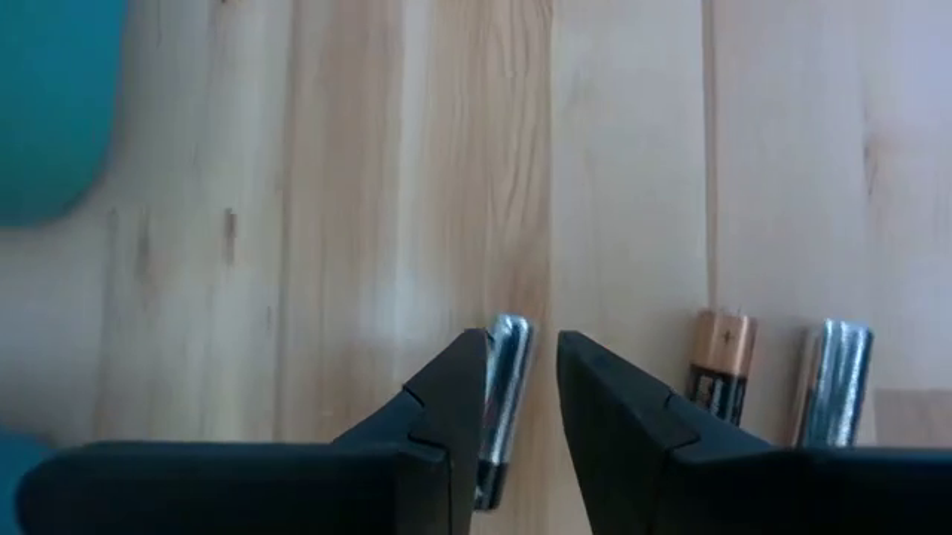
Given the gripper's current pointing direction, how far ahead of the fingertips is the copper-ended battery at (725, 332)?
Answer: 16mm.
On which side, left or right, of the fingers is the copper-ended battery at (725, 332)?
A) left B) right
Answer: B
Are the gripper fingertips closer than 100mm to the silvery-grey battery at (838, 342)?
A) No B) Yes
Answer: B
